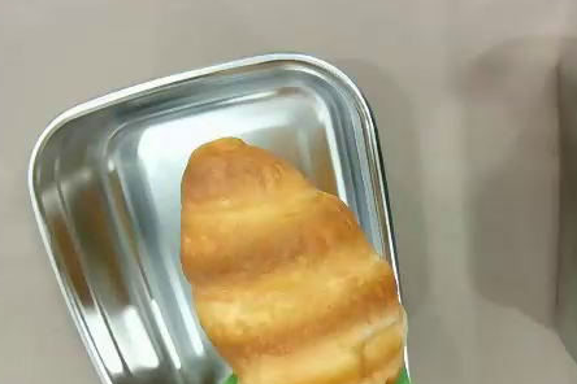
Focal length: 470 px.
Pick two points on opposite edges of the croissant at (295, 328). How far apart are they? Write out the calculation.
True size ≈ 4.8 cm
Edge pixels: (222, 358), (396, 289)
Size in the image = sqrt((396 - 222)^2 + (358 - 289)^2) = 187 px
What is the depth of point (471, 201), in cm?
21.8
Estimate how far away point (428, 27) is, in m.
0.189
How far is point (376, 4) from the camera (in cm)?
18.5
